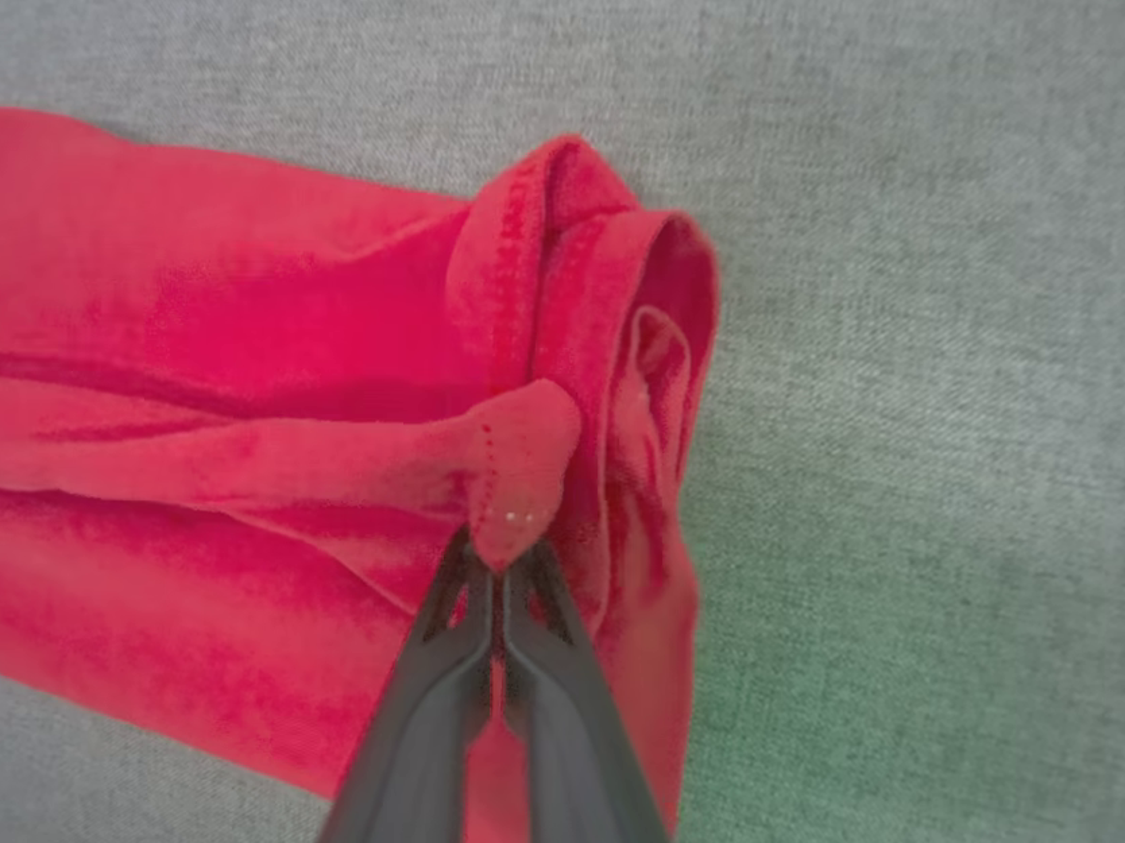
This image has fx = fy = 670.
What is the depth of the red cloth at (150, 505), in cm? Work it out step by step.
Physical span ≈ 12.8 cm
Edges: (136, 723), (175, 147)
Apparent span = sqrt((175 - 136)^2 + (723 - 147)^2) = 577 px
Distance = focal length * physical span / apparent span = 670 * 12.8 / 577 = 14.9 cm
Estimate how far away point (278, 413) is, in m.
0.134
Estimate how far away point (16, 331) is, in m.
0.153
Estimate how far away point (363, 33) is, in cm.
14.2
